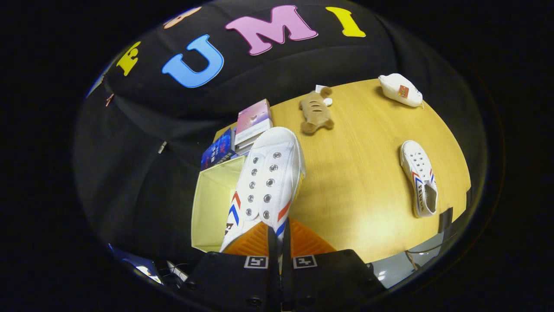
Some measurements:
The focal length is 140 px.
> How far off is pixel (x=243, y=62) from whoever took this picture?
19.7 in
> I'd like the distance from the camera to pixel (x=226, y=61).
18.8 in
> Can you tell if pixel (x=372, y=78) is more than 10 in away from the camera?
yes
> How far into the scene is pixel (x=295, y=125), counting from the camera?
22.1 in
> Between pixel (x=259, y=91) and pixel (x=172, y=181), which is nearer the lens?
pixel (x=259, y=91)
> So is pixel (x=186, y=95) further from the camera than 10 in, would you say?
yes
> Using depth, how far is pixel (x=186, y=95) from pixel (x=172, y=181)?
26.9 in
